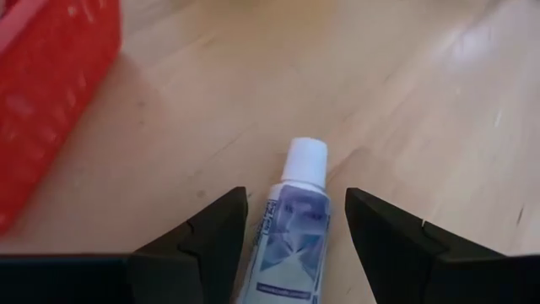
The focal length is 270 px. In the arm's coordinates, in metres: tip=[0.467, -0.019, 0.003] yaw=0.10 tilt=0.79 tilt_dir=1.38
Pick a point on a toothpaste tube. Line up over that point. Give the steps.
Toothpaste tube: at (294, 221)
Where the gripper would land: (297, 202)
Gap right in the image ≈ -0.006 m
Gap up in the image ≈ -0.010 m
Image right, in the arm's axes = (cos(yaw), sin(yaw)) = (cos(0.10), sin(0.10)) = (0.995, 0.100)
Image up, in the arm's axes = (-sin(yaw), cos(yaw)) = (-0.100, 0.995)
Move = gap right * image right + gap up * image up = -0.006 * (0.995, 0.100) + (-0.010) * (-0.100, 0.995) = (-0.005, -0.011) m
New position = tip + move = (0.467, -0.019) + (-0.005, -0.011) = (0.462, -0.030) m
Length of the move = sqrt((-0.005)^2 + (-0.011)^2) = 0.012 m
Lined up before moving (within 0.02 m)? 0.012 < 0.02, so yes
